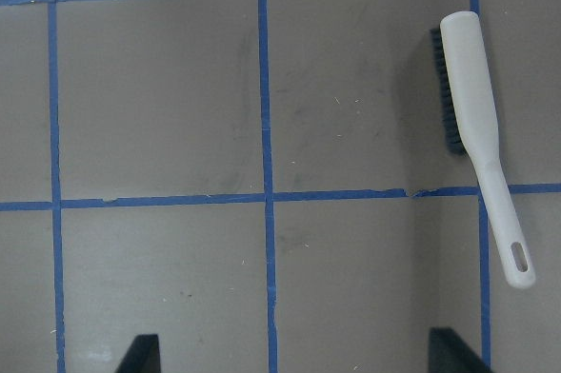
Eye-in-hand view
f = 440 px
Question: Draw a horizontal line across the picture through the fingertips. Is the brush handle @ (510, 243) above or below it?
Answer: above

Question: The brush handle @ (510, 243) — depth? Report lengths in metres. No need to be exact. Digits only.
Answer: 0.41

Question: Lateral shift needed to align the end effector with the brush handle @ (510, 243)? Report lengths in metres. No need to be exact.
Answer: right by 0.22

